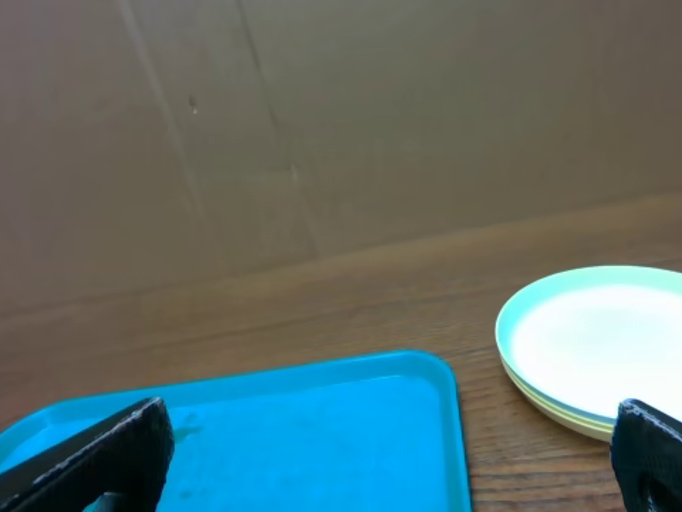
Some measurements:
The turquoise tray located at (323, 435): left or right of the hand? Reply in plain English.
To line up with the turquoise tray located at (323, 435), the gripper must shift left.
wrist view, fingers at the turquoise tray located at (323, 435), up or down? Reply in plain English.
As shown by the wrist cam, the gripper reaches the turquoise tray located at (323, 435) in aim by moving down.
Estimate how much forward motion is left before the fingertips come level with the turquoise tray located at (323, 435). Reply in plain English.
The along-axis distance from the fingertips to the turquoise tray located at (323, 435) works out to 7.2 inches.
